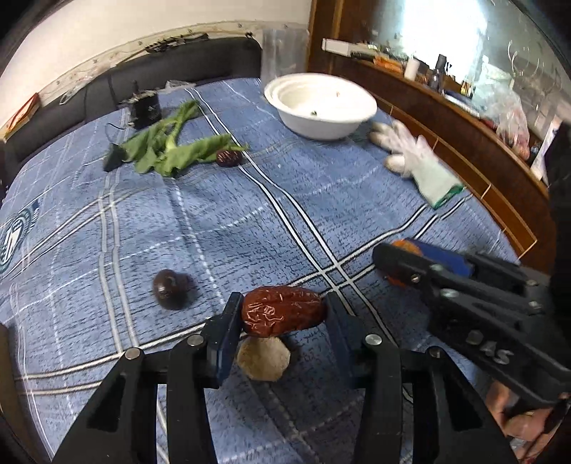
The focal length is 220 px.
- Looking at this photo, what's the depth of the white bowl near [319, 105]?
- I'd estimate 29.0 cm.
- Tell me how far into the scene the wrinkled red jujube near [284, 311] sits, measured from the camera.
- Its depth is about 10.7 cm.
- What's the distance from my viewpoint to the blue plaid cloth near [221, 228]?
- Maybe 16.4 cm.
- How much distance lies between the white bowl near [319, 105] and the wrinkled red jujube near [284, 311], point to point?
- I get 30.9 cm.
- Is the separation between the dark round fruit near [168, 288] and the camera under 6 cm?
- No
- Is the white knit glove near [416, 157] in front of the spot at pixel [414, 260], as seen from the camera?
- No
